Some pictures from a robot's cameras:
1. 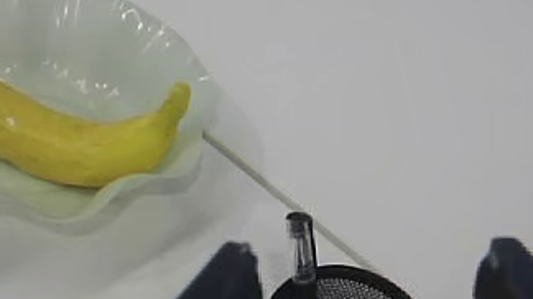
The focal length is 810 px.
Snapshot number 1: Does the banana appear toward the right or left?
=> Left.
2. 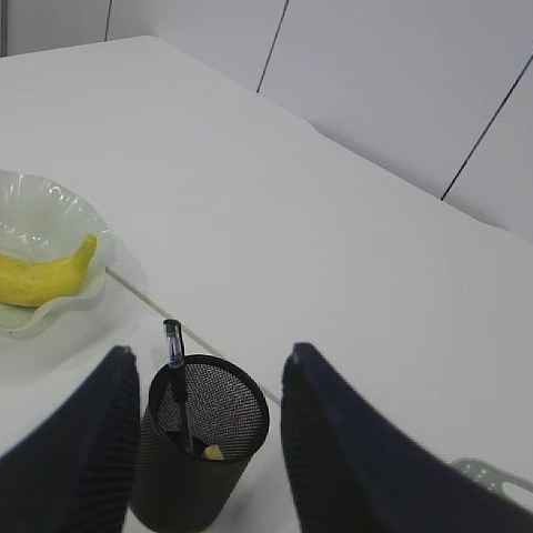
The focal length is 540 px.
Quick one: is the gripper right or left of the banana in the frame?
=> Right.
